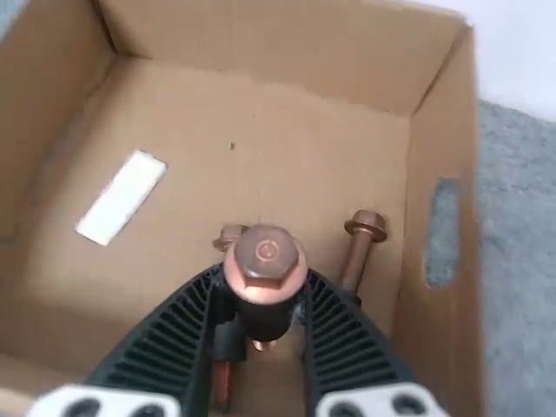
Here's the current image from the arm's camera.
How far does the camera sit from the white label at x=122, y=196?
about 0.196 m
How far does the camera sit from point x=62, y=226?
about 0.187 m
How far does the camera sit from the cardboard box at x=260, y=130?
about 0.224 m
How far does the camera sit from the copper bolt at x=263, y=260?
about 0.105 m
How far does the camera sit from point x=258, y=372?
about 0.171 m
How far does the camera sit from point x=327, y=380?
about 0.085 m
